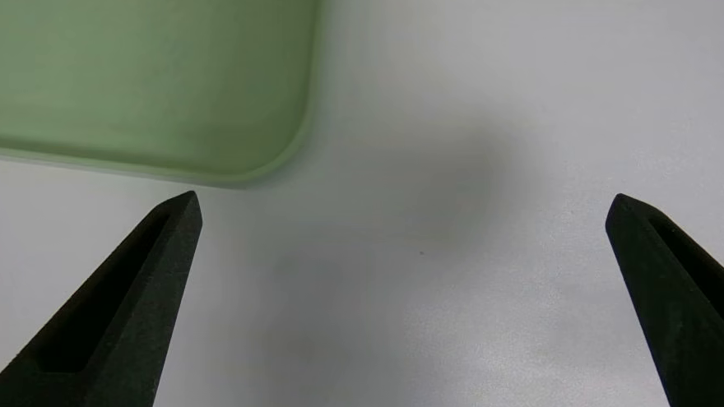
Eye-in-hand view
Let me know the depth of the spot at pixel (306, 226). 21.6 centimeters.
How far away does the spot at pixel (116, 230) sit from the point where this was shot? 22.7 centimeters.
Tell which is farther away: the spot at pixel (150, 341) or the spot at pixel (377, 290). The spot at pixel (377, 290).
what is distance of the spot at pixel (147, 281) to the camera 8.8 centimeters.
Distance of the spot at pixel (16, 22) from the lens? 22.9 centimeters.
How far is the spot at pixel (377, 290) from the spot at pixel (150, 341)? 13.2 centimeters.
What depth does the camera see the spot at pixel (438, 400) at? 21.1 centimeters.
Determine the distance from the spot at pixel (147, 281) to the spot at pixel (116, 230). 15.5 centimeters.
